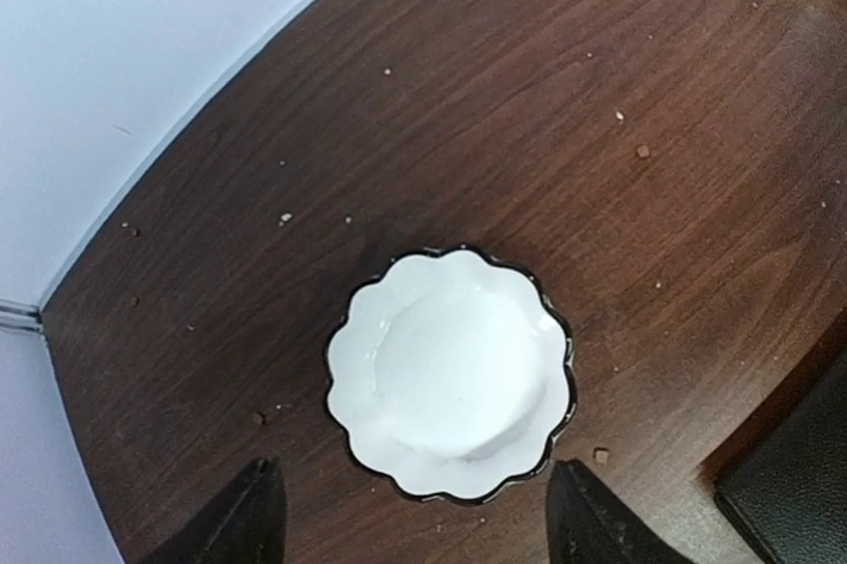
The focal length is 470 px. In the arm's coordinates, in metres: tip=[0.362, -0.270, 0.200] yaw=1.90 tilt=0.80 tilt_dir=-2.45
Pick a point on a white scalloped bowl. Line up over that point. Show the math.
White scalloped bowl: at (450, 396)
Going straight down, the gripper lands at: (514, 428)
Error right in the picture ≈ -0.035 m
Error up in the picture ≈ 0.018 m
Picture right, in the arm's axes = (cos(yaw), sin(yaw)) = (cos(1.90), sin(1.90)) = (-0.323, 0.946)
Picture up, in the arm's axes = (-sin(yaw), cos(yaw)) = (-0.946, -0.323)
Move = error right * picture right + error up * picture up = -0.035 * (-0.323, 0.946) + 0.018 * (-0.946, -0.323) = (-0.006, -0.039) m
Target = tip + move = (0.362, -0.270) + (-0.006, -0.039) = (0.356, -0.309) m
Length of the move = sqrt((-0.006)^2 + (-0.039)^2) = 0.039 m
Lined up before the move (within 0.02 m)? 0.039 >= 0.02, so no
